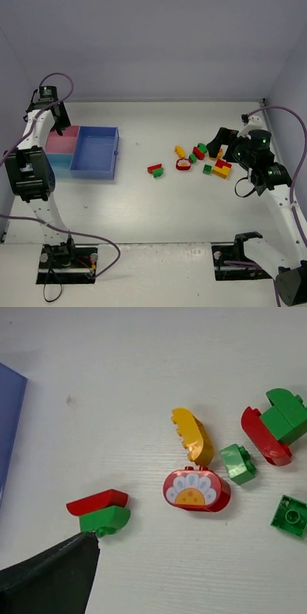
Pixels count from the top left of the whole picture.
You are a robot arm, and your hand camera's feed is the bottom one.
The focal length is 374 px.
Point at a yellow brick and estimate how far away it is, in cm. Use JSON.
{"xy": [192, 435], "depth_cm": 38.0}
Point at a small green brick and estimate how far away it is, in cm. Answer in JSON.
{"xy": [295, 516], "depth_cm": 34.9}
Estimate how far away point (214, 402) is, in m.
0.41
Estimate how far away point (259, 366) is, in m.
0.40
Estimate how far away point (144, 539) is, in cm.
41.1
